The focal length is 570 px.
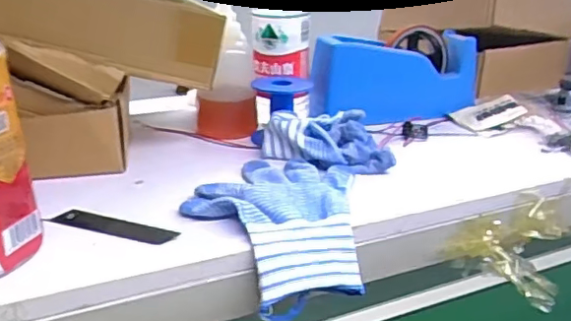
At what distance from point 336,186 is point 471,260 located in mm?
138

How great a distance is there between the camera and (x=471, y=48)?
686 mm

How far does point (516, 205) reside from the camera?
514 millimetres

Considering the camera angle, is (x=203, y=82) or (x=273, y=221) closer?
(x=273, y=221)

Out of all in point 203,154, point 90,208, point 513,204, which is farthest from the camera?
point 203,154

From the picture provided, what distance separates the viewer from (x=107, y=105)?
49.2 centimetres

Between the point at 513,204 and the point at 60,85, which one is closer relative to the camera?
the point at 60,85

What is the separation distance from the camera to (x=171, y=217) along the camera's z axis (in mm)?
440

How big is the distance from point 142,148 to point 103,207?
13.0 cm

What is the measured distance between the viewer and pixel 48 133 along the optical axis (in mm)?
473

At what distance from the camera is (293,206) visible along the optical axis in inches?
17.49

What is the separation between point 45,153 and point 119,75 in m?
0.090

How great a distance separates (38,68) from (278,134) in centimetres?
22.0

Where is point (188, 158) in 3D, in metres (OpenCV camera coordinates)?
(-0.093, -0.002, 0.551)

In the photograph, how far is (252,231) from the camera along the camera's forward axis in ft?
1.344

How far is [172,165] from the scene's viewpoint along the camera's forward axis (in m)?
0.533

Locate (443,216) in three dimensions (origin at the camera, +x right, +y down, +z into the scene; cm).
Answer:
(13.0, 4.6, 47.2)

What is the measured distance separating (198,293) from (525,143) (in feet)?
1.270

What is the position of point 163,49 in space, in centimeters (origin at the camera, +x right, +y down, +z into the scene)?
(-10.3, -9.4, 48.7)

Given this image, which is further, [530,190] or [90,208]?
[530,190]

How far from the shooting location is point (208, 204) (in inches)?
17.11

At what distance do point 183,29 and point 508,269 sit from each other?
1.147ft

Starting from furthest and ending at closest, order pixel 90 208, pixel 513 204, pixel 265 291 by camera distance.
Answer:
pixel 513 204
pixel 90 208
pixel 265 291
